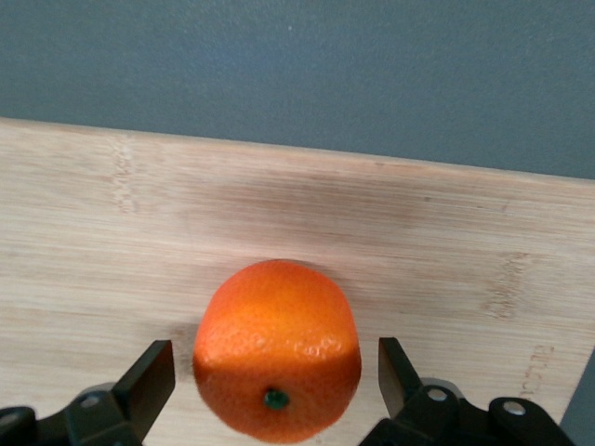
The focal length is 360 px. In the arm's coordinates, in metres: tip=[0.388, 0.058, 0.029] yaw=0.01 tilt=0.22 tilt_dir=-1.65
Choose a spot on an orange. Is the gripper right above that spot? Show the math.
Orange: at (277, 361)
Where the gripper would land: (277, 362)
Offset right in the picture ≈ 0.003 m
Offset up in the picture ≈ 0.026 m
Picture right, in the arm's axes = (cos(yaw), sin(yaw)) = (cos(0.01), sin(0.01)) = (1.000, 0.010)
Picture up, in the arm's axes = (-sin(yaw), cos(yaw)) = (-0.010, 1.000)
Move = offset right * picture right + offset up * picture up = 0.003 * (1.000, 0.010) + 0.026 * (-0.010, 1.000) = (0.003, 0.026) m
New position = tip + move = (0.388, 0.058) + (0.003, 0.026) = (0.391, 0.084) m
Distance to move = sqrt(0.003^2 + 0.026^2) = 0.026 m
Lined up (within 0.02 m)? 0.026 >= 0.02, so no
